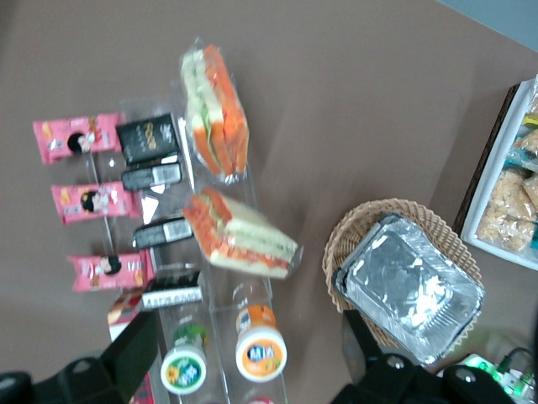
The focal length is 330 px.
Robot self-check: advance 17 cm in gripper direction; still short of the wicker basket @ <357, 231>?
Yes.
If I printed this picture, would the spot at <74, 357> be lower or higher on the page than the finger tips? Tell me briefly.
In the picture, the spot at <74, 357> appears lower than the finger tips.
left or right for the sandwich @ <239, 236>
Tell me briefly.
Should be left.
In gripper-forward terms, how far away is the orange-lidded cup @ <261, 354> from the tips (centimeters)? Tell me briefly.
17.0 cm more.
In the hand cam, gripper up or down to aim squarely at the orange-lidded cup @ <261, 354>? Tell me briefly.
Down, in its own frame.
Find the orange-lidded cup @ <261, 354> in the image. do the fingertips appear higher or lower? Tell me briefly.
The fingertips are higher in the image.
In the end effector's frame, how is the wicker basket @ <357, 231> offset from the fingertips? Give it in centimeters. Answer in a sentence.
It's 14.8 cm right, 4.4 cm down and 37.9 cm forward in the gripper's frame.
